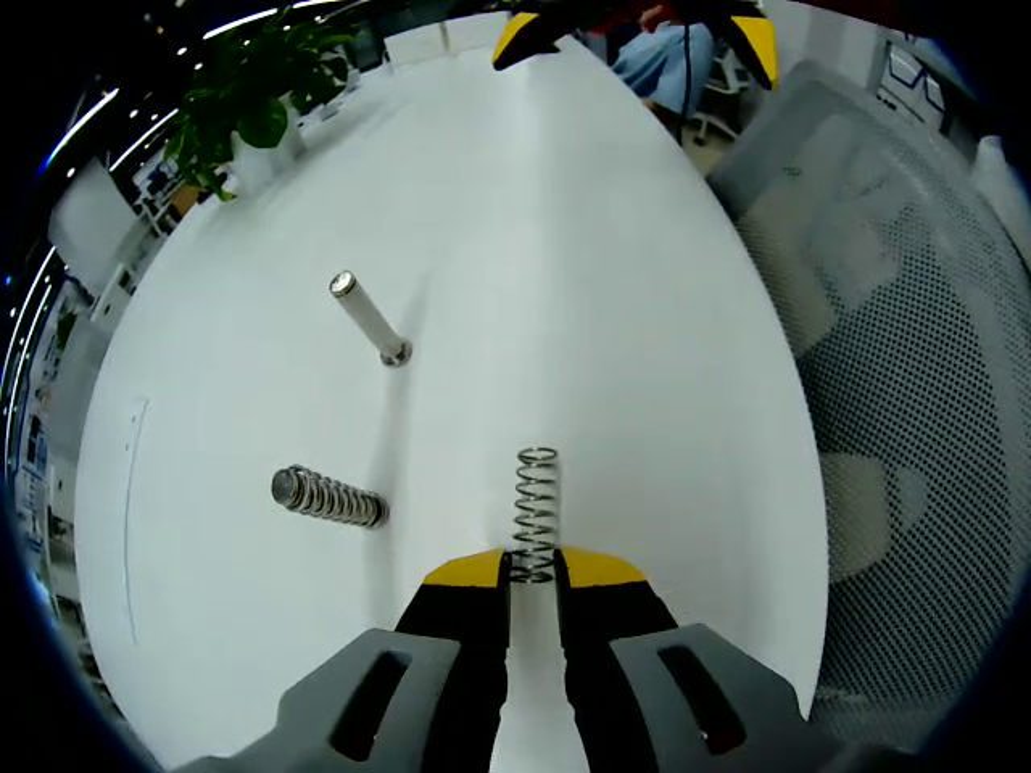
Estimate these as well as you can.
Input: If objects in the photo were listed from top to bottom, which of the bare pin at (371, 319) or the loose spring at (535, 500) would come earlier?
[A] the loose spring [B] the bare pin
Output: [B] the bare pin
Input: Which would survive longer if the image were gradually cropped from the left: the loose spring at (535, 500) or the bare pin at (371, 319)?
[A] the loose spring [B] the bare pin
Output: [A] the loose spring
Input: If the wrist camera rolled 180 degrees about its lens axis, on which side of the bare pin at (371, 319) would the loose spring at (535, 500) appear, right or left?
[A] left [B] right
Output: [A] left
